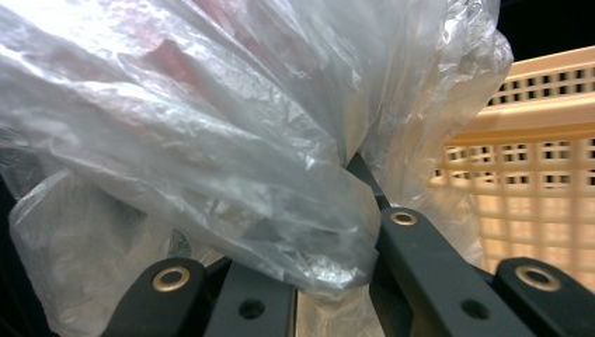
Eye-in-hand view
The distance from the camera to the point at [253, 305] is 5.8 centimetres.
